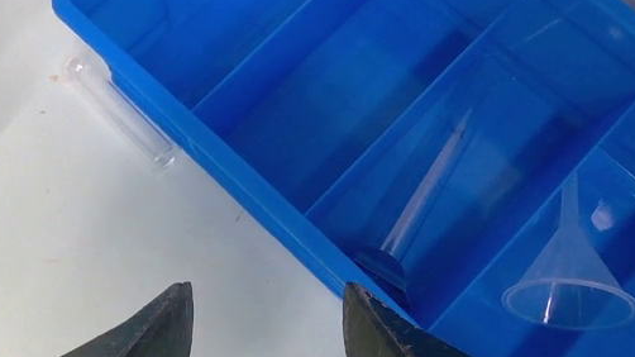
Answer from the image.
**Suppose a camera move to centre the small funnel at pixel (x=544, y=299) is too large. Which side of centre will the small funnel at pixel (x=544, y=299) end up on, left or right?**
left

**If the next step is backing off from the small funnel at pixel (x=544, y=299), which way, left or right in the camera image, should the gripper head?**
left

